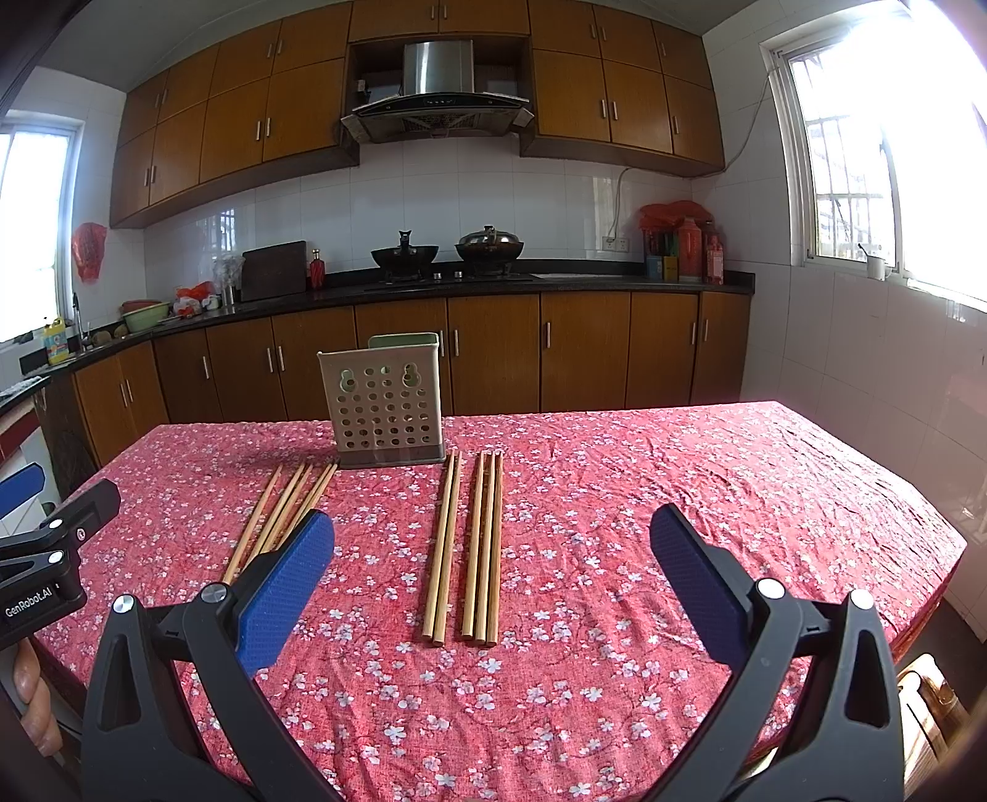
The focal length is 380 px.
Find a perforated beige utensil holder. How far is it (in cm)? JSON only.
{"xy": [382, 391], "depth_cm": 40.4}
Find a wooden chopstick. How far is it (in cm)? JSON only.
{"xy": [258, 508], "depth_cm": 33.8}
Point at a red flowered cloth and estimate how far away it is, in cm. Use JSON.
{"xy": [598, 680], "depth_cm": 18.1}
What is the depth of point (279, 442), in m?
0.491
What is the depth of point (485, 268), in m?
1.692
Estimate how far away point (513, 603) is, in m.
0.248
